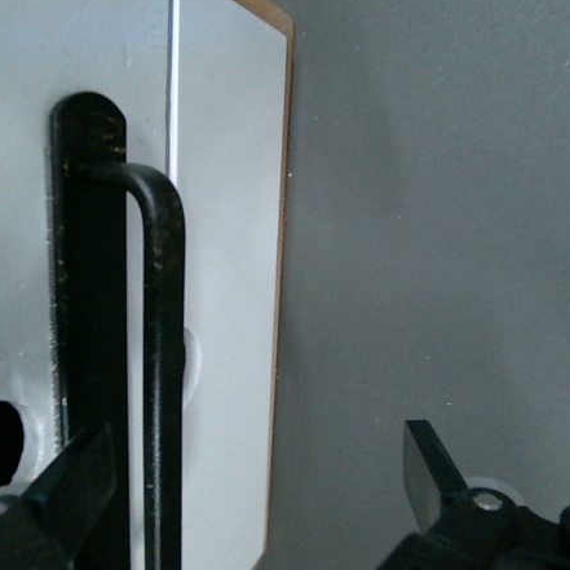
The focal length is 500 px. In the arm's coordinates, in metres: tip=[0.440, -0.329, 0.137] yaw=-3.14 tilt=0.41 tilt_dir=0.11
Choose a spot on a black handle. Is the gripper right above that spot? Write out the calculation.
Black handle: pixel (155, 339)
Where the gripper would land: (371, 337)
Offset right in the picture ≈ -0.025 m
Offset up in the picture ≈ 0.041 m
Picture right, in the arm's axes = (cos(yaw), sin(yaw)) = (cos(-3.14), sin(-3.14)) = (-1.000, -0.002)
Picture up, in the arm's axes = (-sin(yaw), cos(yaw)) = (0.002, -1.000)
Move = offset right × picture right + offset up × picture up = -0.025 × (-1.000, -0.002) + 0.041 × (0.002, -1.000) = (0.025, -0.041) m
Goal = tip + move = (0.440, -0.329) + (0.025, -0.041) = (0.465, -0.370) m
Length of the move = √(0.025² + (-0.041)²) = 0.048 m
Lined up (within 0.02 m)? 0.048 ≥ 0.02, so no
